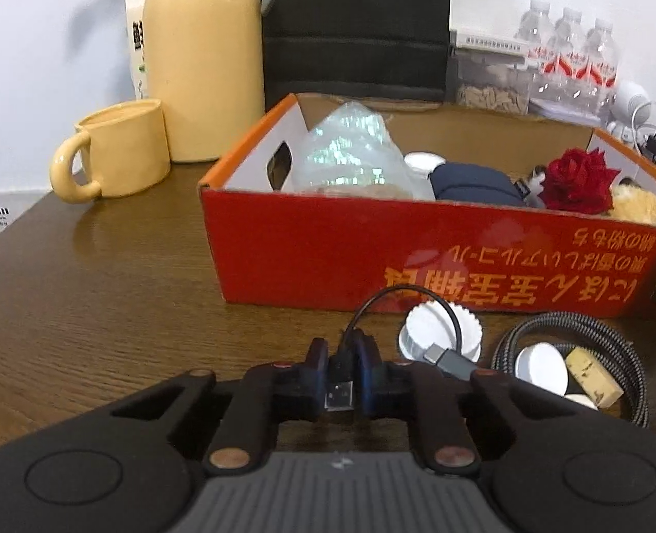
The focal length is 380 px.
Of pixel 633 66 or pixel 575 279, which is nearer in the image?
pixel 575 279

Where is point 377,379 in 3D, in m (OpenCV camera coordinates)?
(0.013, 0.031, 0.100)

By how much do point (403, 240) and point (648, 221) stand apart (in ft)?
0.602

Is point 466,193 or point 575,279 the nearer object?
point 575,279

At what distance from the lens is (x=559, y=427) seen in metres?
0.061

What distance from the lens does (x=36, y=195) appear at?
0.758 meters

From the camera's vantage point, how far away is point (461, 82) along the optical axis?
0.446 metres

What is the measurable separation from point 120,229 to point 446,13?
17.59 inches

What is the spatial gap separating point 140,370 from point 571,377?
0.209 meters

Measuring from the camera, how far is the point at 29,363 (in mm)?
167

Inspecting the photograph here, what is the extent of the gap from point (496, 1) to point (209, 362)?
634 mm

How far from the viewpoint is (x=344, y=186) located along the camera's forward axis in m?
0.162

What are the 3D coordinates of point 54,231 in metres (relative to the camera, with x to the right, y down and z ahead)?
(-0.251, -0.029, 0.286)

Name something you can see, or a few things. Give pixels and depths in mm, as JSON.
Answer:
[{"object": "yellow mug", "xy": [115, 153], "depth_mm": 311}]

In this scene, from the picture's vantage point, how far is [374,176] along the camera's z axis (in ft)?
0.531

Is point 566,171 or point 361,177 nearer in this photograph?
point 361,177

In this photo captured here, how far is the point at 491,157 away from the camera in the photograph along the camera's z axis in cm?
36.0

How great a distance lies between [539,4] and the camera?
0.423m
